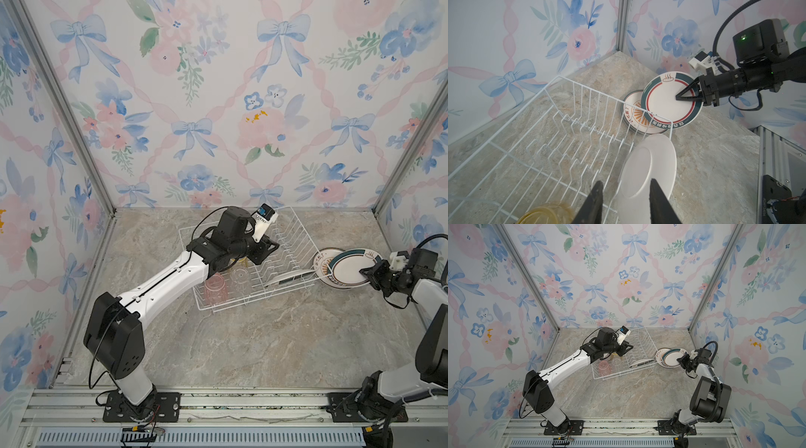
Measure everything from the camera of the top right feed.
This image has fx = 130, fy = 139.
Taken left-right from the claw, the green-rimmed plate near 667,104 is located 13.9 centimeters right.
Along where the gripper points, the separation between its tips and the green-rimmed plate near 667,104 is 30.5 centimeters.
